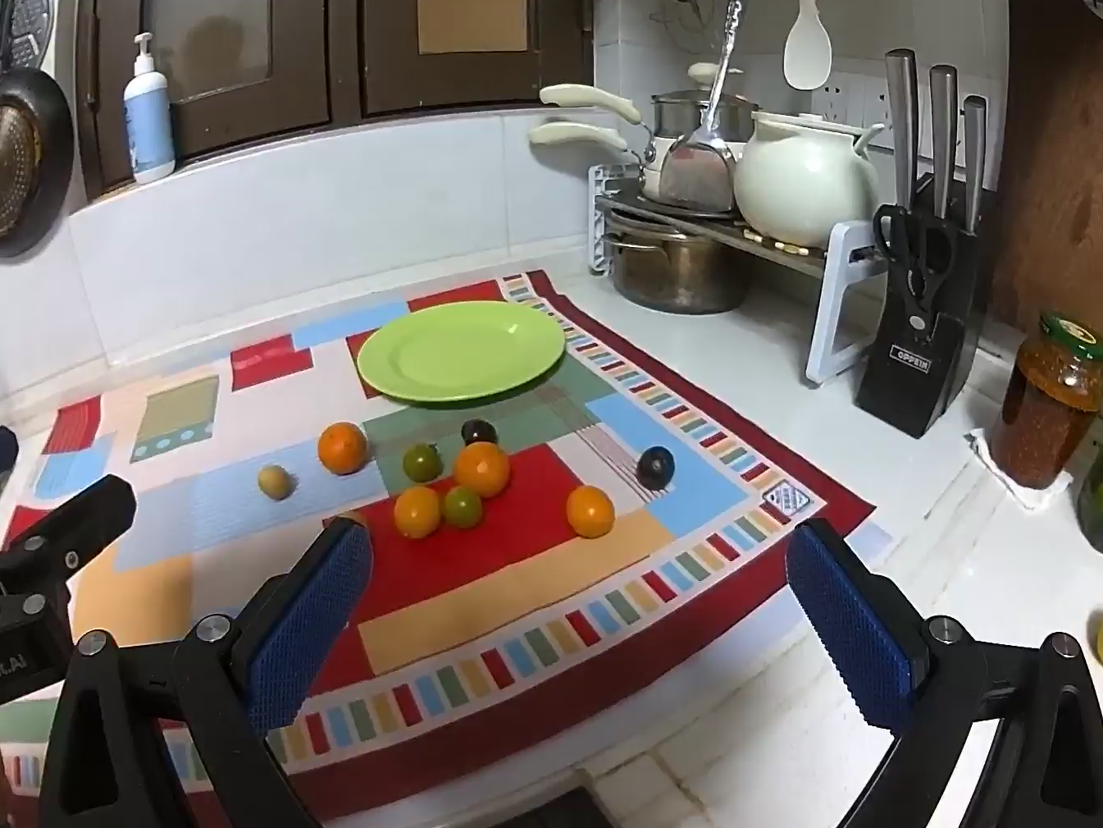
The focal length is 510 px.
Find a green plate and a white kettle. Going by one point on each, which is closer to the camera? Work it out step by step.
Green plate: at (459, 351), depth: about 52.9 cm
White kettle: at (806, 177), depth: about 40.4 cm
Compare the depths: 40.4 < 52.9
Closer to the camera: white kettle
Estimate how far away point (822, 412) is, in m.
0.434
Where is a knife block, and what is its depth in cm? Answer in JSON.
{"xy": [915, 373], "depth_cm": 38.0}
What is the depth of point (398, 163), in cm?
55.3
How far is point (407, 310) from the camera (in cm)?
60.2
